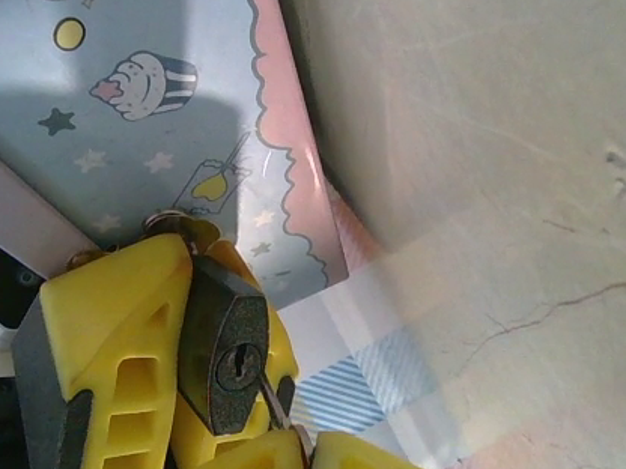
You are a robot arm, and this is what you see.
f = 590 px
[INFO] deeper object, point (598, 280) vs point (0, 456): point (0, 456)
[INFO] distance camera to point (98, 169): 5.0 inches
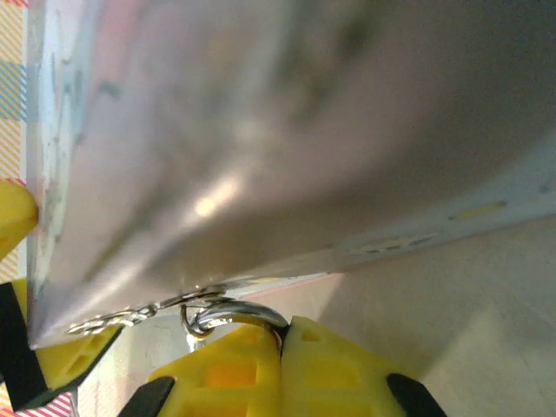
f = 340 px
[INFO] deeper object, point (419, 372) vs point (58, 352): point (58, 352)
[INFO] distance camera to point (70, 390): 6.5 inches
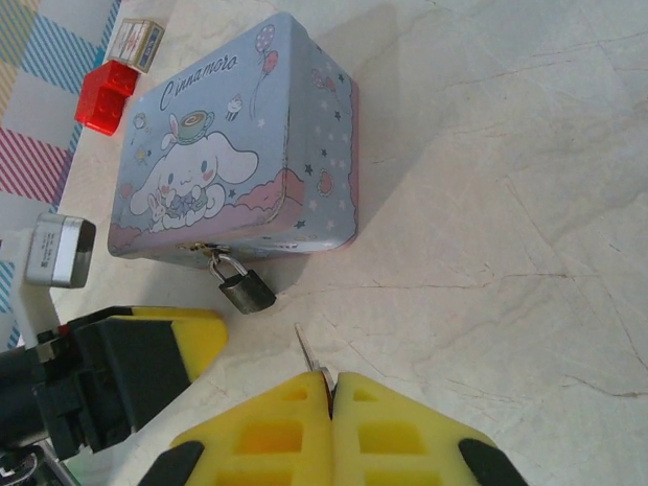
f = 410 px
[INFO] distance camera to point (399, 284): 9.4 inches
